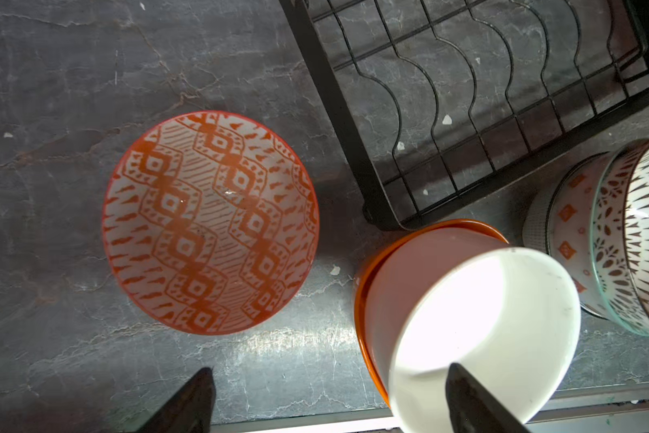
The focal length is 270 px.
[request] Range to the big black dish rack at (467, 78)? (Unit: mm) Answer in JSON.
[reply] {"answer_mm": 244}
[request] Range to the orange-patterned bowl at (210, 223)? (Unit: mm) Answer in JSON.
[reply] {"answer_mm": 196}
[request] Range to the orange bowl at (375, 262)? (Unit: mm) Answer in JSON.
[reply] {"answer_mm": 161}
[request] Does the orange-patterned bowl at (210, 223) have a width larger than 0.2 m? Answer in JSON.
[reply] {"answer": false}
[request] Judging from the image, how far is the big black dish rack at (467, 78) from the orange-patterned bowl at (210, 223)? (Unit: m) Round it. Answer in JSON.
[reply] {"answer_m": 0.25}
